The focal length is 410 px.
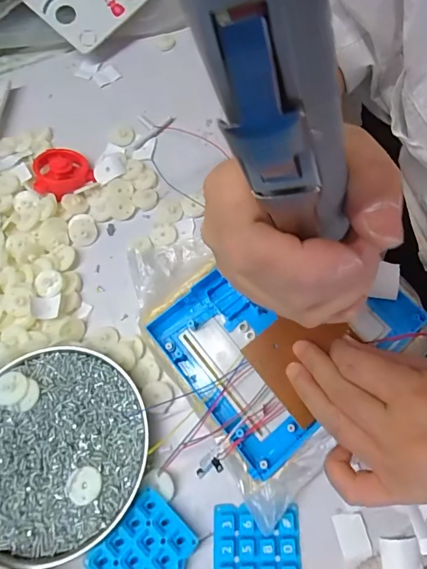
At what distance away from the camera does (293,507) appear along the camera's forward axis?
29.8cm

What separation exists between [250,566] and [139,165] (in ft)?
1.11

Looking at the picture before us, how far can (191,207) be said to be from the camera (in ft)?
1.24

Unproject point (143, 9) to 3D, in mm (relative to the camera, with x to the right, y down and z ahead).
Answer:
(-76, -303, 429)

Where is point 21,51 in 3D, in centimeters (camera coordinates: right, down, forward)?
(-21.4, -26.5, 45.8)

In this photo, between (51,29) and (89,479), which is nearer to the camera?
(89,479)

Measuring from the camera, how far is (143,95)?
0.43 metres

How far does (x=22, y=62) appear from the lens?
0.46m

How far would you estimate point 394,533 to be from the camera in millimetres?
289

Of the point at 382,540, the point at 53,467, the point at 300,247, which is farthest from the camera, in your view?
the point at 53,467

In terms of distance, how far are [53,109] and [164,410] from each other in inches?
13.09

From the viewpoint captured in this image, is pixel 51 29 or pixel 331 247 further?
pixel 51 29

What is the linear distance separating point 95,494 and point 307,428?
15.5cm

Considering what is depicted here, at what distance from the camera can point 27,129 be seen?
0.43 meters

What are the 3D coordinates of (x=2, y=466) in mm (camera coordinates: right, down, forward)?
(-146, 125, 313)

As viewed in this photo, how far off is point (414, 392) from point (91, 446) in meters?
0.23

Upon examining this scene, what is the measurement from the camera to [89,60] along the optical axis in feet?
1.46

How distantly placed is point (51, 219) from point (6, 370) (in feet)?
0.44

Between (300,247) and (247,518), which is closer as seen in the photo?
(300,247)

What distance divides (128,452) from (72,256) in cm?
17.2

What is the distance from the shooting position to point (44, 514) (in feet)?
1.01

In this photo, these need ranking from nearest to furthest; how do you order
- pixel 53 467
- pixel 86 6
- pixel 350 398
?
pixel 350 398 < pixel 53 467 < pixel 86 6

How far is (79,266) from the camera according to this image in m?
0.38
